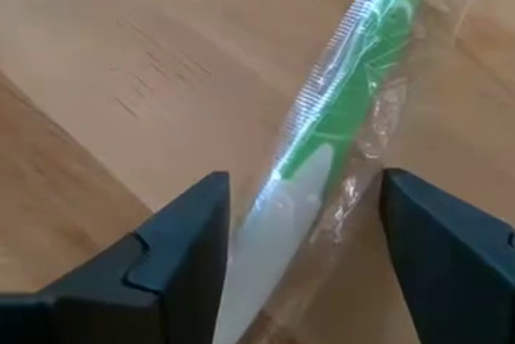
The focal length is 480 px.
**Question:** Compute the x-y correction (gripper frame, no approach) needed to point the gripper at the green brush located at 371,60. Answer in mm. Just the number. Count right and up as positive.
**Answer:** 14, 25

